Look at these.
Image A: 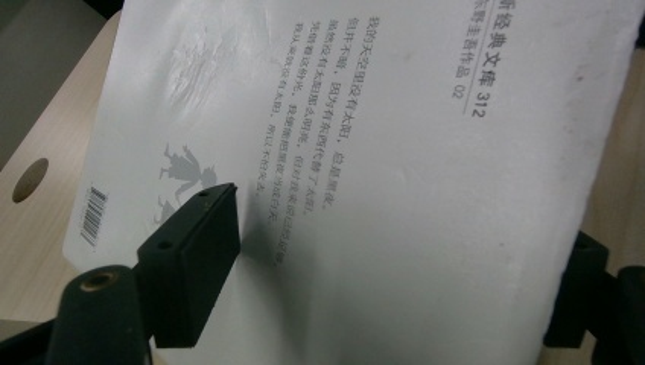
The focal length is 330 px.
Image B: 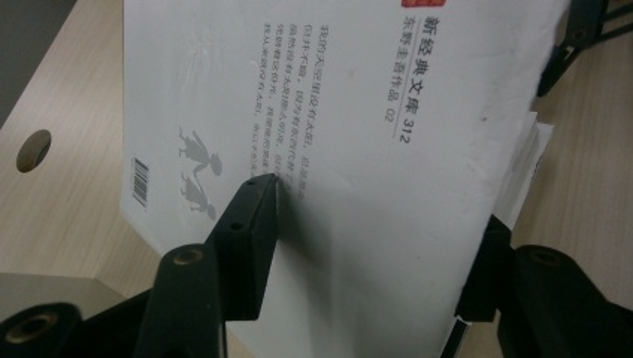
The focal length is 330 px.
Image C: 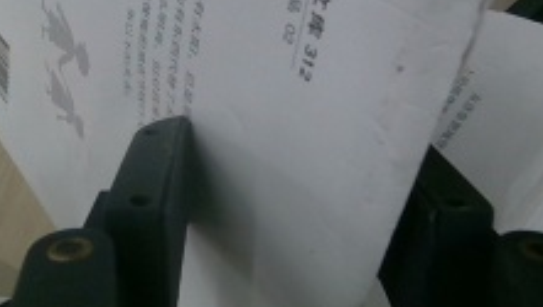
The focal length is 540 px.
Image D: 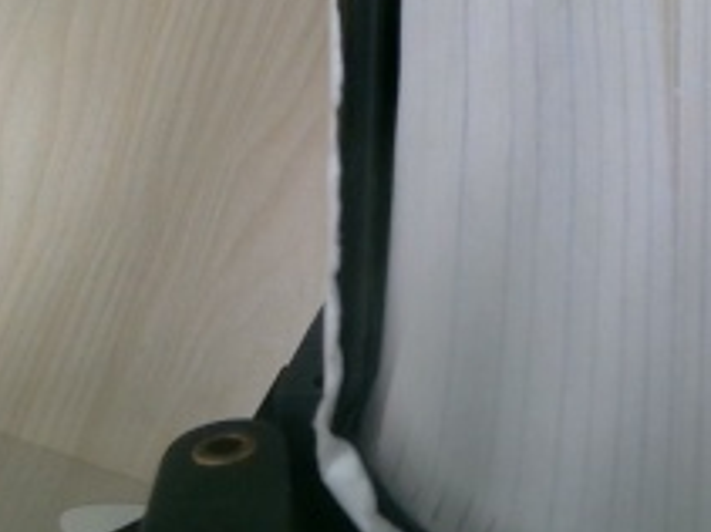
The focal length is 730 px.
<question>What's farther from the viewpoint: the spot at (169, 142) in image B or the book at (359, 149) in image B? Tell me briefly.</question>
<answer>The spot at (169, 142) in image B, I'd say.</answer>
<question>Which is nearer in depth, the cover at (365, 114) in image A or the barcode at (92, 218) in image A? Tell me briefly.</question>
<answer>Should be the cover.</answer>
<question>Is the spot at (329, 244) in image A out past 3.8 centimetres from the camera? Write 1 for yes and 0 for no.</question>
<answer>1</answer>
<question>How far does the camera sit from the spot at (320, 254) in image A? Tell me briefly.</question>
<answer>9.2 centimetres or so.</answer>
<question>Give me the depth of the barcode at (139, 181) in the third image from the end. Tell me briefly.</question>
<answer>Estimated at 20.5 centimetres.</answer>
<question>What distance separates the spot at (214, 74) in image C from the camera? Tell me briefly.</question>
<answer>10.3 centimetres from the camera.</answer>
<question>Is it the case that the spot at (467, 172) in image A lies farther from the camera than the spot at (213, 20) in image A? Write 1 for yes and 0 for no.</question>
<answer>0</answer>
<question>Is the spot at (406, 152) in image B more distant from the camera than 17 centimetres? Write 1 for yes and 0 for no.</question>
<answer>0</answer>
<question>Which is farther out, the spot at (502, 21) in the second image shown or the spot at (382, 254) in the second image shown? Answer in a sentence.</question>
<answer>It's the spot at (382, 254) in the second image shown.</answer>
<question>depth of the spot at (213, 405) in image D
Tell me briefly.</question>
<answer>27.4 centimetres or so.</answer>
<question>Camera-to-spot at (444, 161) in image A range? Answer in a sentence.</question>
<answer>It's roughly 7.5 centimetres from the lens.</answer>
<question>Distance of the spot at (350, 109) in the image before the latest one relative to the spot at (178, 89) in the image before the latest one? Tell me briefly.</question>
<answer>Looks like 5.2 centimetres.</answer>
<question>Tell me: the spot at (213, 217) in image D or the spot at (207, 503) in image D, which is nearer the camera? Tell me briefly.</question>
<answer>the spot at (207, 503) in image D</answer>
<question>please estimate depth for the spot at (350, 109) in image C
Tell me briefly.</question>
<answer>8.0 centimetres.</answer>
